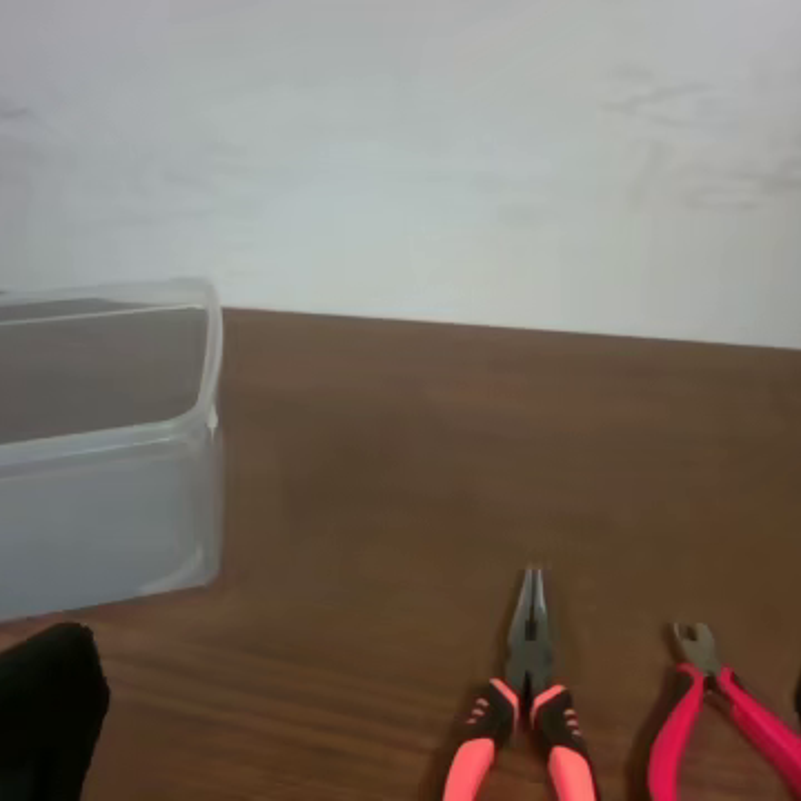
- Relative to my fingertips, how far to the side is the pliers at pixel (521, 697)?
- About 2.8 centimetres right, I think.
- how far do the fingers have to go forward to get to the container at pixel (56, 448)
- 17.8 centimetres forward.
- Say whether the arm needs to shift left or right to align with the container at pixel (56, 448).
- Looks like left.
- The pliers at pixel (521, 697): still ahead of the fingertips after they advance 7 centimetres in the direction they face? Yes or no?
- yes
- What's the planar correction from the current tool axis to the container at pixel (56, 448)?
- The gripper should go 15.6 centimetres left and 6.5 centimetres down.
